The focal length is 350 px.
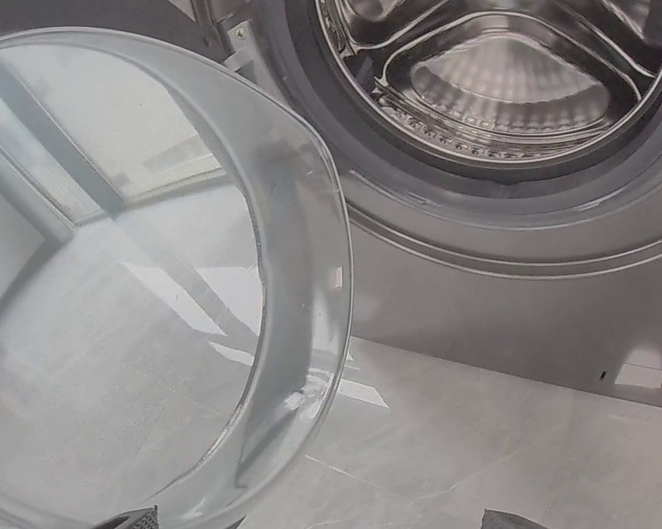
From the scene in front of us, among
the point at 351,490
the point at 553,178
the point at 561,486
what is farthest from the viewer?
the point at 351,490

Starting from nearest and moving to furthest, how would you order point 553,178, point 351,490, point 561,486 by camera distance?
point 553,178 < point 561,486 < point 351,490

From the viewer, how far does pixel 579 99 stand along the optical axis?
434 mm

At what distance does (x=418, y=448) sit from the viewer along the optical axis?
477 millimetres

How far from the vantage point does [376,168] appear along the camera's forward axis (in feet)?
1.158

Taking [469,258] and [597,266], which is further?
[469,258]

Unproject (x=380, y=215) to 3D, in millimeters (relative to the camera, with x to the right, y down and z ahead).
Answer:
(55, -55, 395)

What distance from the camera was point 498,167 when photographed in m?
0.345

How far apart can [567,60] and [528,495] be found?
0.589m

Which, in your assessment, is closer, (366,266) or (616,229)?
(616,229)

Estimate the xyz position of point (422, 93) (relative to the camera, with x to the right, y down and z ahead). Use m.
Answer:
(0.146, -0.279, 0.547)

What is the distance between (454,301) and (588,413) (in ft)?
0.883

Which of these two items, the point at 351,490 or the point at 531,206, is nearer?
the point at 531,206

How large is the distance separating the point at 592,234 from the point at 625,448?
329 mm

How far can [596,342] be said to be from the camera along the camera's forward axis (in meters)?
0.346

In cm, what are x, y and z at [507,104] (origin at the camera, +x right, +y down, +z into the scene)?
(25.9, -24.6, 48.6)

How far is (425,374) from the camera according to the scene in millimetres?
564

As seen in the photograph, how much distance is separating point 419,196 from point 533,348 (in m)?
0.253

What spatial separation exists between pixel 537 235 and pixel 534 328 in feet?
0.468

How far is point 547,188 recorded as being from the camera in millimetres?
289

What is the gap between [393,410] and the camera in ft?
1.772

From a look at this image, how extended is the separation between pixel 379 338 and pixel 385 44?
0.489m

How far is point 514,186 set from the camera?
0.319 m
